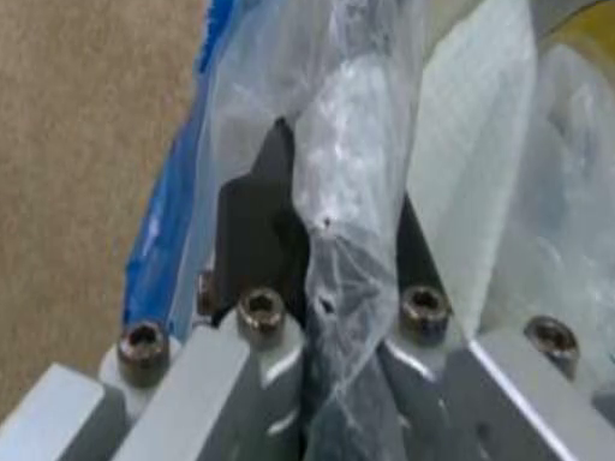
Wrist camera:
### Distance of pixel 179,427 from the lens?
Options: 7.5 centimetres | 3.6 centimetres
7.5 centimetres

### how far is it pixel 330,137 to pixel 377,178
1.0 centimetres

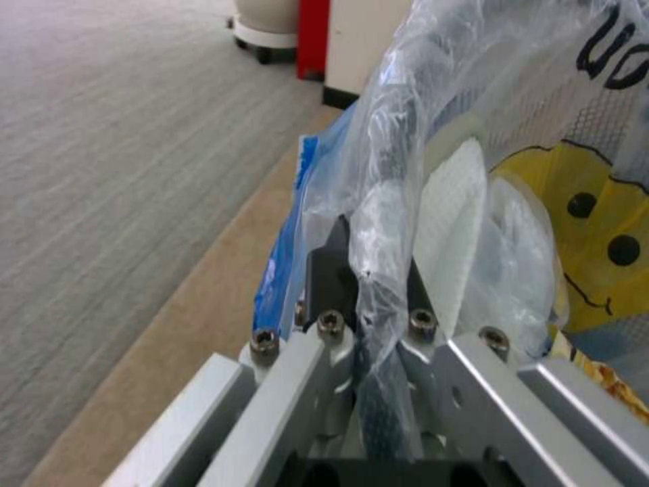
### Distance of pixel 179,297 from the lens?
Options: 94.3 centimetres | 31.1 centimetres | 54.1 centimetres
54.1 centimetres

### how far is it pixel 323,232 to pixel 130,354
Options: 44.6 centimetres | 23.3 centimetres
44.6 centimetres

